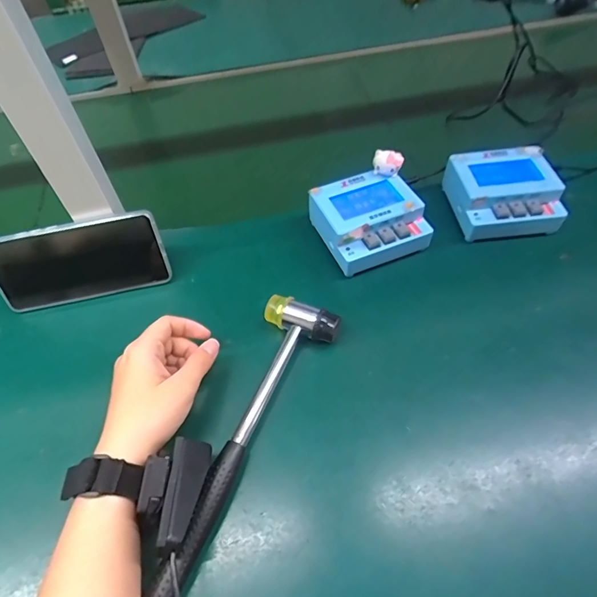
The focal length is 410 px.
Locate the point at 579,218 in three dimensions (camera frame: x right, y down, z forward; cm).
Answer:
(31.7, -9.1, 46.0)

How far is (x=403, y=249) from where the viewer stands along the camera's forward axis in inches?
16.86

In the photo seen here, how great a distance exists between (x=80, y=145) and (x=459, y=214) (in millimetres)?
386

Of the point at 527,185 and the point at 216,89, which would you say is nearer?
the point at 527,185

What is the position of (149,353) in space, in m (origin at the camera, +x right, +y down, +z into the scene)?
(-0.117, 0.043, 0.318)

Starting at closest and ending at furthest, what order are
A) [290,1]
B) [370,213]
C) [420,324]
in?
1. [370,213]
2. [420,324]
3. [290,1]

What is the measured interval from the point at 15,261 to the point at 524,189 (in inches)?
26.38

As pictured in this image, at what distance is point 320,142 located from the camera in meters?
0.83

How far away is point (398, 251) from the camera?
1.407 feet

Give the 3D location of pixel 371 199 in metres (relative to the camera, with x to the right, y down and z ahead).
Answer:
(0.078, -0.106, 0.436)

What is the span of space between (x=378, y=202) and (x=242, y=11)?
86.6 cm

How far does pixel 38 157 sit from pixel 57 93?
0.06 meters

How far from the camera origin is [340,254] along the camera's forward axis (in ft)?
1.38

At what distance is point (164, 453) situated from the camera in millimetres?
286

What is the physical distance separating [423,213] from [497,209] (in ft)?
0.26

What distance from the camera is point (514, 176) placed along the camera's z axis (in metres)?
0.45

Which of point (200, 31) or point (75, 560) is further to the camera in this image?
point (200, 31)

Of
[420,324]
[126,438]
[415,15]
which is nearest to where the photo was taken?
[126,438]

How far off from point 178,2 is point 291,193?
22.42 inches

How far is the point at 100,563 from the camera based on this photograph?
245 mm

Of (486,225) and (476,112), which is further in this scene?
(476,112)

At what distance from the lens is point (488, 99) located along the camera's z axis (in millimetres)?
566

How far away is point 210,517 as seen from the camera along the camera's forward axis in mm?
291
